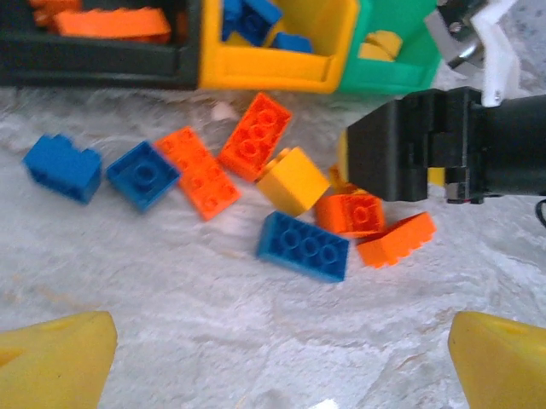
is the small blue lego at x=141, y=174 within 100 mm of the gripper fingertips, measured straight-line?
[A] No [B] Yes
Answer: [A] No
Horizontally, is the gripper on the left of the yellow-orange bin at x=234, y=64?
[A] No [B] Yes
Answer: [A] No
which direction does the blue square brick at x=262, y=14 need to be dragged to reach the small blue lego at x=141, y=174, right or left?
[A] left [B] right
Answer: [A] left
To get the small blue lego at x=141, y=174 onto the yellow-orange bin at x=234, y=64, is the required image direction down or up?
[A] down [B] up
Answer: [B] up
